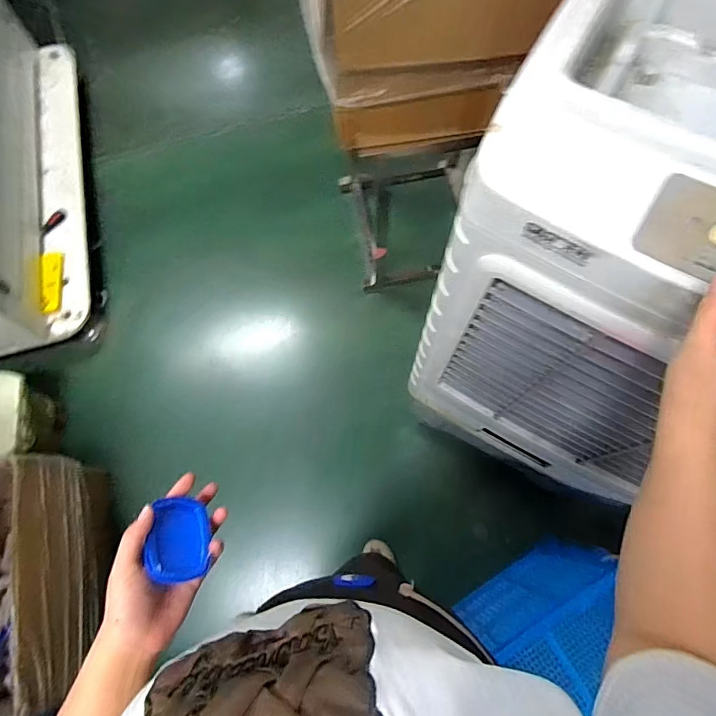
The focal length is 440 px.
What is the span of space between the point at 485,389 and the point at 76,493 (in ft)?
3.439

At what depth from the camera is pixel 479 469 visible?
1.384 metres

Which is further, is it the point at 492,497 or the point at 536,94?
the point at 492,497

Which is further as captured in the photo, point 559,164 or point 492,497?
point 492,497

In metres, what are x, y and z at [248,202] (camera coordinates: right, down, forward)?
(-0.448, -0.634, 1.783)

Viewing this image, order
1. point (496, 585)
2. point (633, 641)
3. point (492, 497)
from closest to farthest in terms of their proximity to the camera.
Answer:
point (633, 641) → point (496, 585) → point (492, 497)

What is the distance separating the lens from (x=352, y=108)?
89.4 centimetres

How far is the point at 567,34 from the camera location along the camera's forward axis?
16.85 inches

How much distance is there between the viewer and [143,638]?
0.378 m

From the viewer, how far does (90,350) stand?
61.06 inches

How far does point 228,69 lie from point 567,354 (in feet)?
7.947

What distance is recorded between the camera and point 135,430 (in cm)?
153.0

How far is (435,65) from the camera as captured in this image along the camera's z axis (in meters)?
0.842

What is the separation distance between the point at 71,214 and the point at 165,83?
39.91 inches

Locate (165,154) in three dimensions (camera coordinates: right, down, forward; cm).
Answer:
(-80.6, -85.0, 183.3)

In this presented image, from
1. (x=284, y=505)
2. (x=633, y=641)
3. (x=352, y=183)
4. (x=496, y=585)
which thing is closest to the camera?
(x=633, y=641)

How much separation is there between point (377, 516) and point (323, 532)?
7.09 inches

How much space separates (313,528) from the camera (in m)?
1.427

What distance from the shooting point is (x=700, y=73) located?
0.496 meters

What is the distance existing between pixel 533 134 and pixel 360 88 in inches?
22.72

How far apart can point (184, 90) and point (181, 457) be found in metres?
1.810

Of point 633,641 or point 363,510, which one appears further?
point 363,510

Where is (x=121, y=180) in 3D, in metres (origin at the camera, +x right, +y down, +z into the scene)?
(-0.953, -0.717, 1.765)
